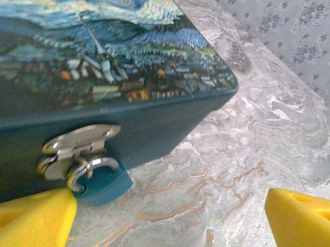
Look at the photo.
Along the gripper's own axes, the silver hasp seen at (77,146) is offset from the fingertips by 3.0 centimetres to the left, 3.7 centimetres up and 1.4 centimetres back.
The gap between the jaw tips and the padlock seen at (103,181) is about 3.1 centimetres.
